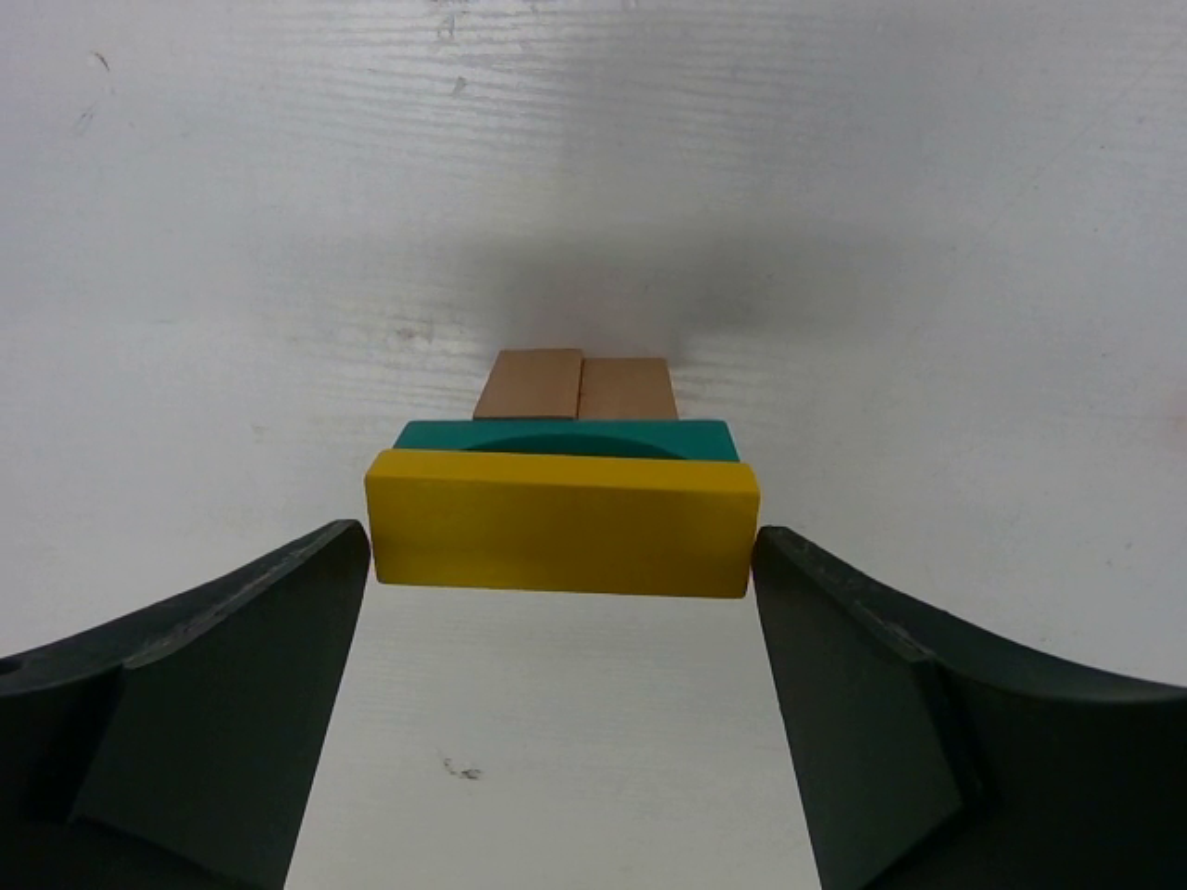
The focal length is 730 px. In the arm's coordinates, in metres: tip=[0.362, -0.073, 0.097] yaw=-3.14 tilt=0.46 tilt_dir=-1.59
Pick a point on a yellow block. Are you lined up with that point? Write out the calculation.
Yellow block: pixel (459, 518)
Where the gripper would land: (559, 539)
Error right in the image ≈ -0.019 m
Error up in the image ≈ 0.009 m
Image right, in the arm's axes = (cos(yaw), sin(yaw)) = (cos(-3.14), sin(-3.14)) = (-1.000, -0.002)
Image up, in the arm's axes = (-sin(yaw), cos(yaw)) = (0.002, -1.000)
Move = error right * image right + error up * image up = -0.019 * (-1.000, -0.002) + 0.009 * (0.002, -1.000) = (0.019, -0.009) m
New position = tip + move = (0.362, -0.073) + (0.019, -0.009) = (0.381, -0.082) m
Distance to move = sqrt(0.019^2 + (-0.009)^2) = 0.021 m
Lined up (within 0.02 m)? 0.021 >= 0.02, so no
